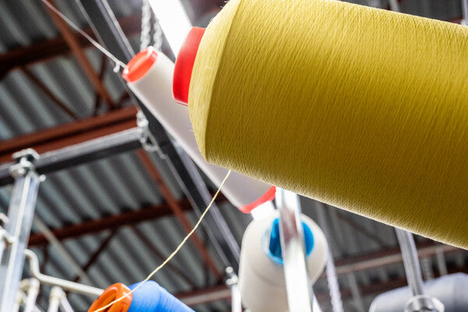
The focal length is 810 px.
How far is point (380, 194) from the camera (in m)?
0.708
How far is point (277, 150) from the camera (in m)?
0.711
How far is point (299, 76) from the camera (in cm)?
70.2
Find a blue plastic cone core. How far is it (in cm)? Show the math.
Pixel: (277, 242)
Edge pixels: (268, 246), (313, 235)
Size in the image = √((313 − 268)² + (246 − 235)²) = 46 px
Physical size ≈ 5.5 cm
Distance from the camera = focal length × physical size ÷ size in the image = 810 × 5.5 ÷ 46 = 96.8 cm
